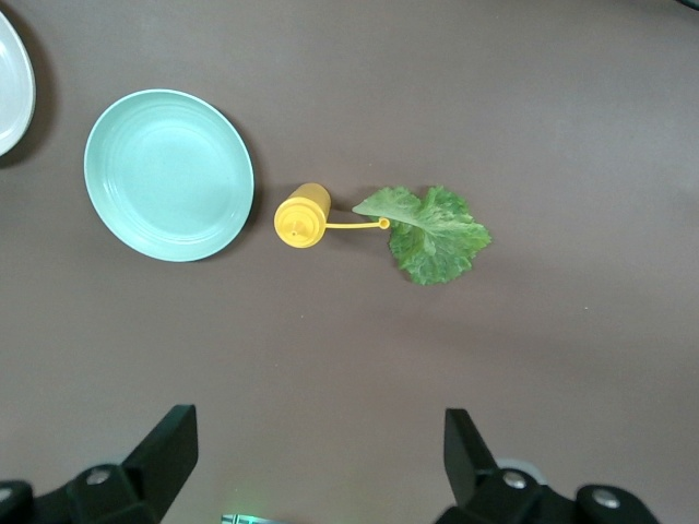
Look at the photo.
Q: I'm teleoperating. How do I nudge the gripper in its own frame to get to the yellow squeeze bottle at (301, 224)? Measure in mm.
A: You'd move 32 mm left, 70 mm up and 224 mm forward.
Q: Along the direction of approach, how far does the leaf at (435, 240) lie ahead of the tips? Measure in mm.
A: 361 mm or so.
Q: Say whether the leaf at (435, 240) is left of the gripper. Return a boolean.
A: false
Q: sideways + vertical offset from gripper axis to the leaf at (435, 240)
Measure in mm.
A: Aligning the claw with the leaf at (435, 240) in gripper coordinates takes 116 mm right and 46 mm up.
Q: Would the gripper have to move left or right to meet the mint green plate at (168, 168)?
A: left
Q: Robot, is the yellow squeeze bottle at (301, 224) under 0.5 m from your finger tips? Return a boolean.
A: true
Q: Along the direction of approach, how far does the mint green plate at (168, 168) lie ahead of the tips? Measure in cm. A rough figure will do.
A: Looks like 36 cm.
